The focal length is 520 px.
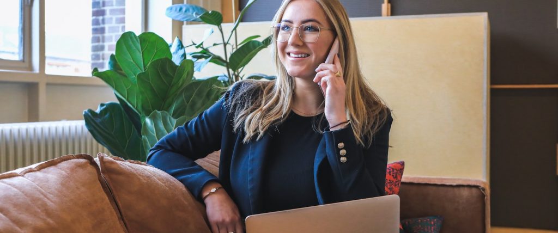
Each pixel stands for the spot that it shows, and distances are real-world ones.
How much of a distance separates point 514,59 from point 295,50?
119 inches

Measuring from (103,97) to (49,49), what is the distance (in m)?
0.49

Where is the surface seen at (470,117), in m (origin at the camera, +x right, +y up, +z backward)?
(1.15, 0.00, -3.13)

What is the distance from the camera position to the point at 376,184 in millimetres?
1531

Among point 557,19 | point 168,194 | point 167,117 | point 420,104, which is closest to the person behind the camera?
point 168,194

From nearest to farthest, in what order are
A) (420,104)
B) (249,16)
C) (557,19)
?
(420,104) < (557,19) < (249,16)

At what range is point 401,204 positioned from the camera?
215cm

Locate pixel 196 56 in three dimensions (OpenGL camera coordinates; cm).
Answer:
(-44, 32, -279)

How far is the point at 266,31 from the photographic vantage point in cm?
343

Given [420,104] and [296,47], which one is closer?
[296,47]

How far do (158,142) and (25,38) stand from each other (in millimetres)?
1926

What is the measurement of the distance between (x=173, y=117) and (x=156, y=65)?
0.25m

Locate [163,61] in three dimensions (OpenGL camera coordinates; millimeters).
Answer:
(-489, 233, -2199)

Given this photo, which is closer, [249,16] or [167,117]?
[167,117]

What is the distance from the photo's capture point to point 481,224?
2.08m

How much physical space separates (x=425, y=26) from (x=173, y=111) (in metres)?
1.71

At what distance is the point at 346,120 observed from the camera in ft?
4.99

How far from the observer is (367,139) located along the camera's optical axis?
1569 mm

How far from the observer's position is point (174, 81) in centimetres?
228

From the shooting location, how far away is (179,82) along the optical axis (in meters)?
2.29

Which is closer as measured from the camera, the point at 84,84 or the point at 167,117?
the point at 167,117

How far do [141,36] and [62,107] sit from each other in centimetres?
129

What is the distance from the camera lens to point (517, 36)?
4.00m
